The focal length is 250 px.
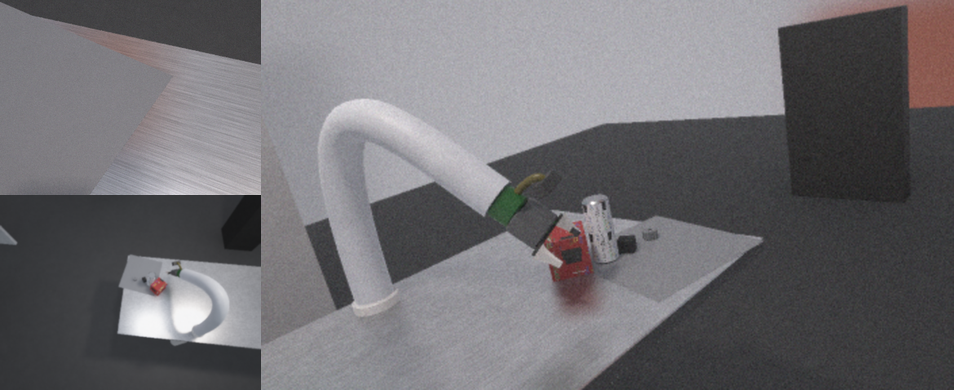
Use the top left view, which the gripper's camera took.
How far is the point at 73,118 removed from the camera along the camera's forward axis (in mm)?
240

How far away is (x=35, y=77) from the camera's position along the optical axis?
0.275 meters

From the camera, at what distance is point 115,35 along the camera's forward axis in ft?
0.962

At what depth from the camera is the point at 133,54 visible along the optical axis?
274 millimetres

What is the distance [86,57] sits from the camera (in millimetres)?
280

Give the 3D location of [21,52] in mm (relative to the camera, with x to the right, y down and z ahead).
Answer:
(-128, -52, 299)

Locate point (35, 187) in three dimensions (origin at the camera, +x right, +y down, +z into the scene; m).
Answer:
(-0.083, 0.078, 0.207)

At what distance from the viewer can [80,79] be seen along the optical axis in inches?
10.42

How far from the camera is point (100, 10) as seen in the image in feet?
4.230

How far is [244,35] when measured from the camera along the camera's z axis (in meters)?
1.074

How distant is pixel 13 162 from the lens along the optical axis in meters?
0.223

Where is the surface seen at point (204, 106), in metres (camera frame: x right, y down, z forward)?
(0.068, 0.009, 0.228)
